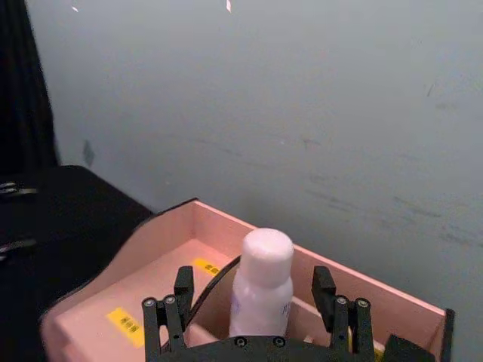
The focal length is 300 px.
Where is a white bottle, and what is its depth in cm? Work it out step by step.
Position in the image: (261, 278)
Endpoints: (233, 281), (292, 286)
Apparent size = √((292 - 233)² + (286 - 281)²) = 59 px
Actual size ≈ 4.2 cm
Depth = focal length × actual size / apparent size = 300 × 4.2 / 59 = 21.4 cm
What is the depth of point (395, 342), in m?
0.184
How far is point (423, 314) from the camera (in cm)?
22.9
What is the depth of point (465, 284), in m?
0.269
